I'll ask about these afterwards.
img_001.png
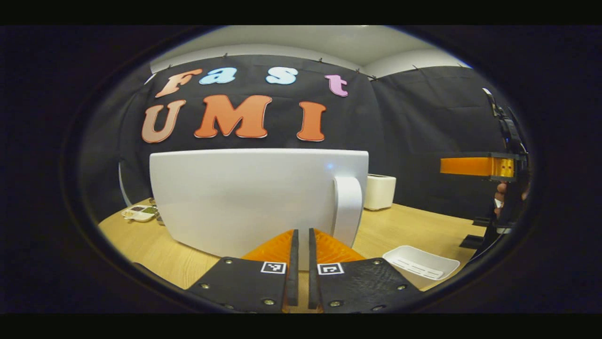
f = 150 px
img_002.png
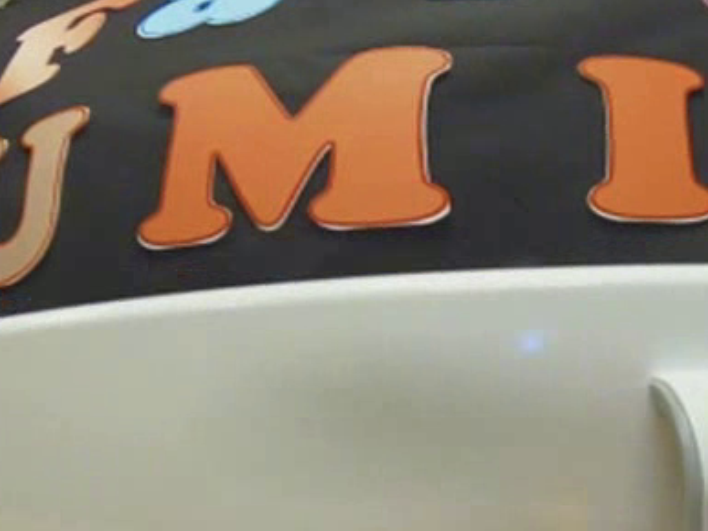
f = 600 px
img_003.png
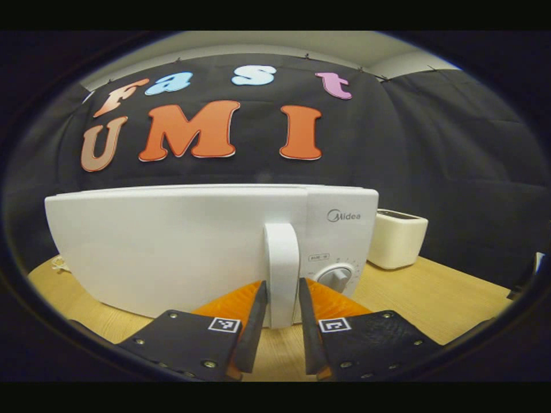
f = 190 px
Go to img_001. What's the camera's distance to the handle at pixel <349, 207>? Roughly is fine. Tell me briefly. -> Approximately 0.12 m.
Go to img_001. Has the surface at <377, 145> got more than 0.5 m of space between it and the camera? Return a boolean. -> true
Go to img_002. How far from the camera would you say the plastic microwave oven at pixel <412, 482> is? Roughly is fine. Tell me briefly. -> The depth is 0.13 m.
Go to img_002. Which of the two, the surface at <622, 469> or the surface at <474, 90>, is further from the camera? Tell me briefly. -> The surface at <474, 90> is deeper.
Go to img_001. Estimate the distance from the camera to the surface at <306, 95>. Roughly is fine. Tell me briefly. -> Depth: 0.77 m.
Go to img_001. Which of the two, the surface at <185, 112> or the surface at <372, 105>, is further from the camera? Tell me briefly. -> the surface at <372, 105>
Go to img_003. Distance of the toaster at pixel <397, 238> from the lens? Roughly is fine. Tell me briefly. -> About 0.31 m from the camera.
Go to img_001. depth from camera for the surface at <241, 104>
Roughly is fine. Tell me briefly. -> Maybe 0.68 m.
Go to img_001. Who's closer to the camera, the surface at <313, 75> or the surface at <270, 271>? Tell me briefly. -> Pretty sure it's the surface at <270, 271>.
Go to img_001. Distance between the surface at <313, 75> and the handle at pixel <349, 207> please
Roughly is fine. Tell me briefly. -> 0.99 m
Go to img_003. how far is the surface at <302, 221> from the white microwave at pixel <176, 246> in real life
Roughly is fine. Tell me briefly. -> 0.11 m
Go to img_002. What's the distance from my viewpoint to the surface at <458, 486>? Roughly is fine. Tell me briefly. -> I'd estimate 0.13 m.
